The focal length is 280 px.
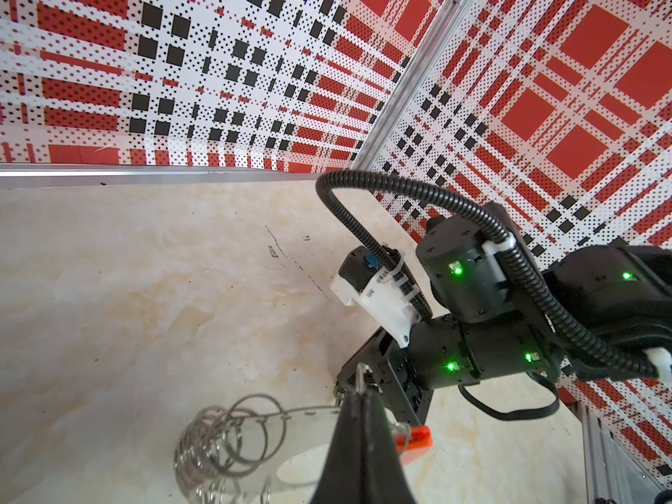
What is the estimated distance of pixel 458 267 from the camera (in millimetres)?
182

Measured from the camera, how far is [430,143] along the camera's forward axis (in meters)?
0.672

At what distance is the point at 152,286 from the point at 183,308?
1.51 inches

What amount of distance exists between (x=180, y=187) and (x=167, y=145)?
8.6 centimetres

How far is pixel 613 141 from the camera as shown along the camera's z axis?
46.4cm

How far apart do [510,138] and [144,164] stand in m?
0.671

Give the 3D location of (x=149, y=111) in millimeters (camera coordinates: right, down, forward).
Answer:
(-254, -181, 414)

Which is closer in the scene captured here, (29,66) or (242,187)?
(29,66)

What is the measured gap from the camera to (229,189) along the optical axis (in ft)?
1.552

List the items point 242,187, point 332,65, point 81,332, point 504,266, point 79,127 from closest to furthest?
point 504,266 → point 81,332 → point 79,127 → point 242,187 → point 332,65

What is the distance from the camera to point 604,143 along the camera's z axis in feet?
1.549

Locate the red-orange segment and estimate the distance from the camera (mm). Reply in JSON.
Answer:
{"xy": [417, 437], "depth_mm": 229}

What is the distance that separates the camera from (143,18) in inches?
13.22

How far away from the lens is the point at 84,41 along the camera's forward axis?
1.063 feet

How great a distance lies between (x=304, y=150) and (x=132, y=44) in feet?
1.107

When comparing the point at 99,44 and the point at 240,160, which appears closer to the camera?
the point at 99,44

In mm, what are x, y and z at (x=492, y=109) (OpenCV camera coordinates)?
(336, -285, 575)

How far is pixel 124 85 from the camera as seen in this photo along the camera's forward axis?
374mm
